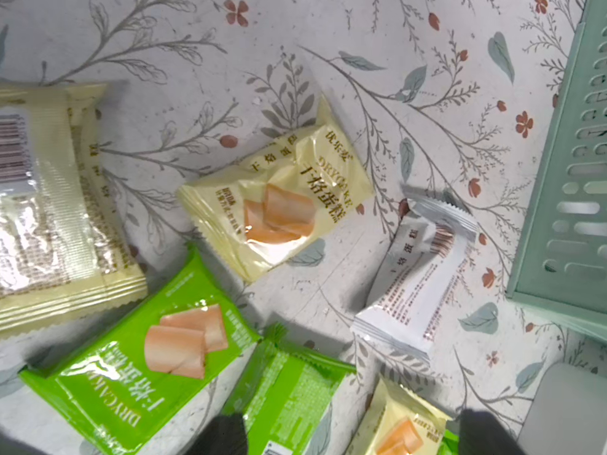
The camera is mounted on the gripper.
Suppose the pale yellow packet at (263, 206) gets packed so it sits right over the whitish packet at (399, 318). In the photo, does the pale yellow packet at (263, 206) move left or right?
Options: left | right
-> right
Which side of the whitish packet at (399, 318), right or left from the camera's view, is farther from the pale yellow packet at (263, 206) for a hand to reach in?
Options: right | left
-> right
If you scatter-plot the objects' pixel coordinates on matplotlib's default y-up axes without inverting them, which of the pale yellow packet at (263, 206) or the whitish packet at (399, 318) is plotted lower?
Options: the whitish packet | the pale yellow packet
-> the pale yellow packet
